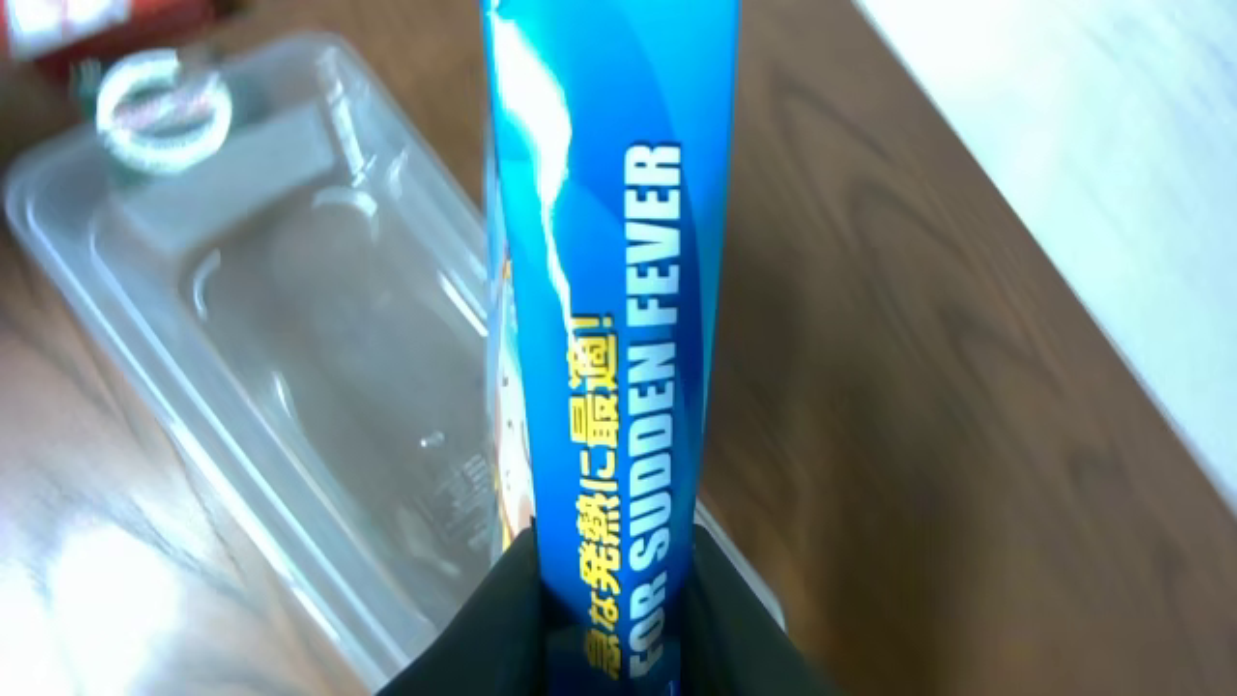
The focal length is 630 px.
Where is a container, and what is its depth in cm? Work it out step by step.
Pixel: (267, 271)
Endpoints: (174, 442), (474, 211)
Span in the image = sqrt((474 - 174)**2 + (442 - 211)**2) = 379 px
Physical span ~ 18.6 cm
Depth = focal length * physical span / span in the image = 630 * 18.6 / 379 = 30.9 cm
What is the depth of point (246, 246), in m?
0.32
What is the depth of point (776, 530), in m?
0.36
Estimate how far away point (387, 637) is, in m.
0.30
